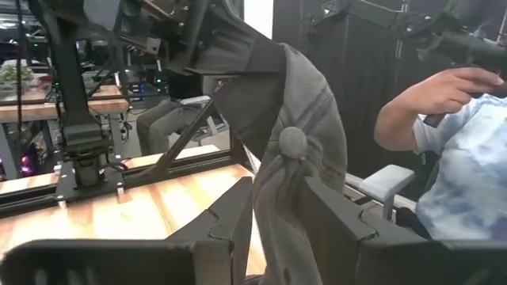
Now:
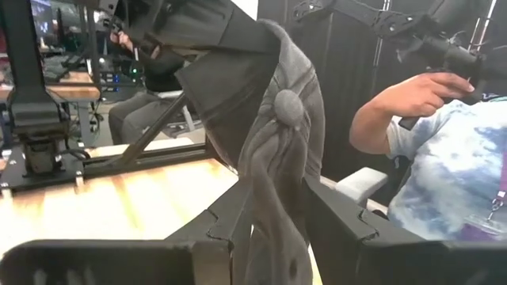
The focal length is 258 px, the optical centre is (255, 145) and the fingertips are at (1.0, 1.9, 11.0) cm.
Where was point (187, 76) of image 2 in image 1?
[220, 99]
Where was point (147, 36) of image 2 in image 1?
[186, 70]
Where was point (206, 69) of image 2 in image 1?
[236, 91]
